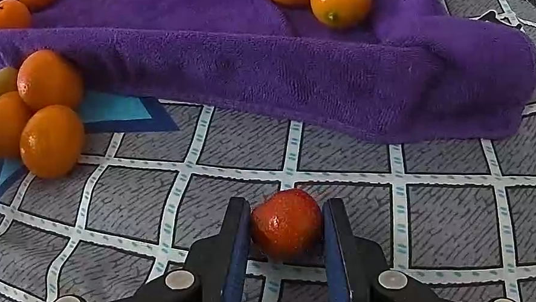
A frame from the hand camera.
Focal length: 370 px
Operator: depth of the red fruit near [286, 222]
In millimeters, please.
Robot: ~104 millimeters
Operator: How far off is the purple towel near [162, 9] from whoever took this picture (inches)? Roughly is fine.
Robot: ~9 inches
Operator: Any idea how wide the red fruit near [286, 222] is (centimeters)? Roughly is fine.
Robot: ~2 centimeters
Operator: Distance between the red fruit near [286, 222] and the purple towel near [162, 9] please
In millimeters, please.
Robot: ~182 millimeters
